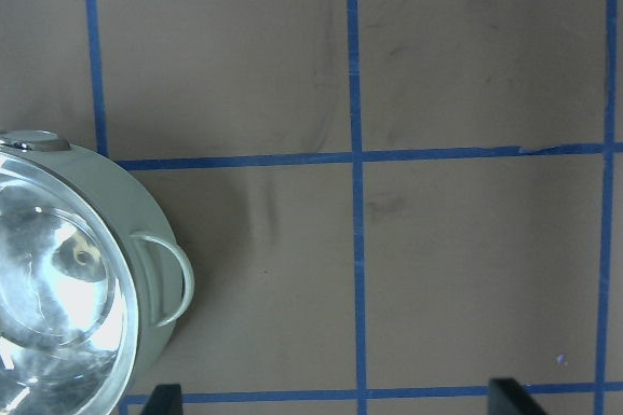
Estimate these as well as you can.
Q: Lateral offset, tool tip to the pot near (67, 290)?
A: Best guess: 212 mm to the left.
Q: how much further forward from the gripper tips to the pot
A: 276 mm ahead.
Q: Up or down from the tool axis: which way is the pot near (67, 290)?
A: Go down.
